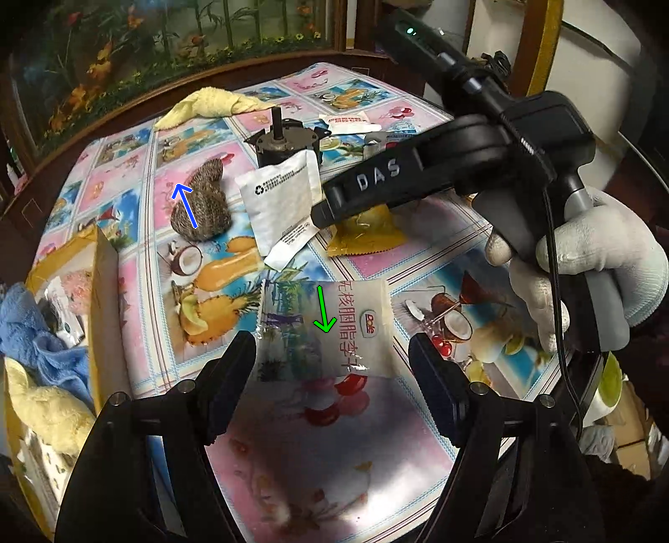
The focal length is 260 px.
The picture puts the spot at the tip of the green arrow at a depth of 16 cm.
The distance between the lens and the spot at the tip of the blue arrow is 25 cm.
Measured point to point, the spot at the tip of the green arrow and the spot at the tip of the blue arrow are 25 cm apart.
